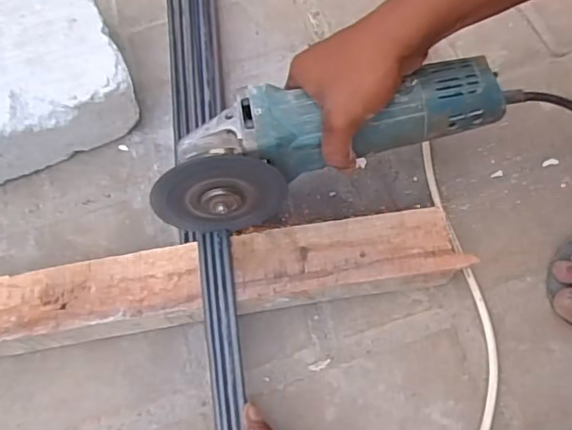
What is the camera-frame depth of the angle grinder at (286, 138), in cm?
43.8
